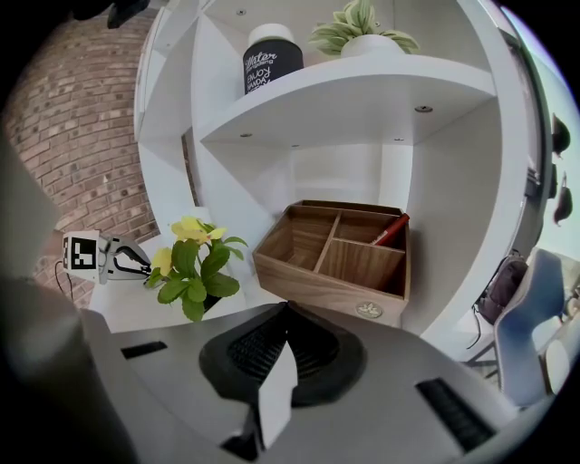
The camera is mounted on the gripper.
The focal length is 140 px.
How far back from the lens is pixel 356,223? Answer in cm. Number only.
19.2
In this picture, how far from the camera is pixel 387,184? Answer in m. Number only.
0.294
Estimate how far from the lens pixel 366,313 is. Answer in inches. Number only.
4.7
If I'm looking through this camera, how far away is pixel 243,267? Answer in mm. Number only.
221
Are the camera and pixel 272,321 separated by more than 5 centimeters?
yes
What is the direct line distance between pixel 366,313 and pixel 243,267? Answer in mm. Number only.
190
